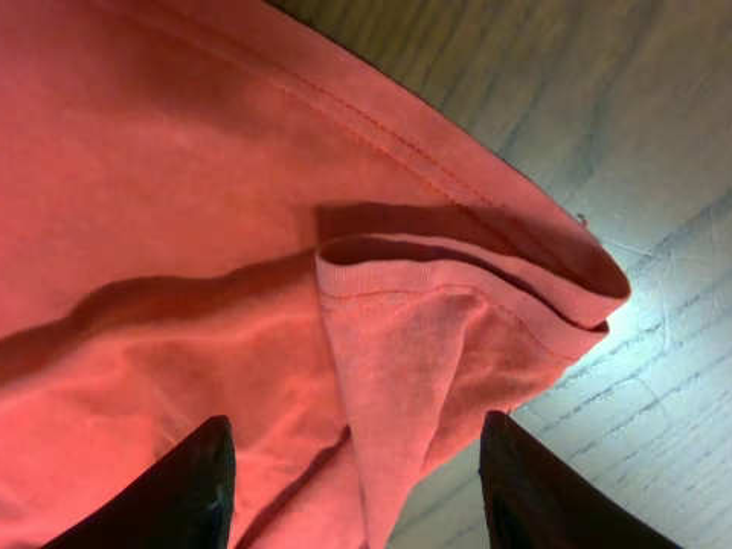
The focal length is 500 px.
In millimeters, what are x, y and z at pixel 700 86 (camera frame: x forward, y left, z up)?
(138, -93, 52)

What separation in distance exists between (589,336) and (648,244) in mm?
35

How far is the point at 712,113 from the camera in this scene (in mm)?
141

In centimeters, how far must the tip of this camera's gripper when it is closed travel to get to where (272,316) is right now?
8.7

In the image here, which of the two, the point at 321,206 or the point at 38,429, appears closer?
the point at 321,206

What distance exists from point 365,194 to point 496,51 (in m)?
0.054

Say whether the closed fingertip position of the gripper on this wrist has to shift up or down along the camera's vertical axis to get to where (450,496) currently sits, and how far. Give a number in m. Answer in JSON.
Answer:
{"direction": "down", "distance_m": 0.059}

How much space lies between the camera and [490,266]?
160 millimetres

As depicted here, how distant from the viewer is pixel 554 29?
133 millimetres

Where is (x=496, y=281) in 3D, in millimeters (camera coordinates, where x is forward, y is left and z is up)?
(162, -42, -2)

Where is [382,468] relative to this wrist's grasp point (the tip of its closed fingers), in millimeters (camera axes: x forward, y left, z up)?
(101, -9, -43)

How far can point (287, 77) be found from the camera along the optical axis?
0.140 meters

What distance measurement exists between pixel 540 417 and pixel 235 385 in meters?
0.117

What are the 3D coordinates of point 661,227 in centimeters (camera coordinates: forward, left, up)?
(15.6, -9.2, 1.5)

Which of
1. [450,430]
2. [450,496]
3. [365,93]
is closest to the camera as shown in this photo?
[365,93]

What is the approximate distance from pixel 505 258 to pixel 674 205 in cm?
5.3

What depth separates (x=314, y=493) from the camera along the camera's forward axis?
21.0 centimetres

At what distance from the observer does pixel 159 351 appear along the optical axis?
7.18 inches

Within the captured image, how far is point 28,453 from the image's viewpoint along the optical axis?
0.681ft

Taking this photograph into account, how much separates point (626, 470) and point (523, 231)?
115mm

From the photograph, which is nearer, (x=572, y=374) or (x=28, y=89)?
(x=28, y=89)

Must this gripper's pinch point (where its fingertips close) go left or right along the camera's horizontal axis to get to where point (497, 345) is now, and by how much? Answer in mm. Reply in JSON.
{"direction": "right", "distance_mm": 49}

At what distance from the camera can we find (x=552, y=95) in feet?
0.461

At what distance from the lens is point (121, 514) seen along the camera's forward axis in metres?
0.061

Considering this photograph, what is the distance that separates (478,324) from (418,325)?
2.1 cm

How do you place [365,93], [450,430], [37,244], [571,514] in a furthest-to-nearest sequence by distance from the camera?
[450,430]
[37,244]
[365,93]
[571,514]

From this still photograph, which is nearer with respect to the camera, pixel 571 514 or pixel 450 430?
pixel 571 514
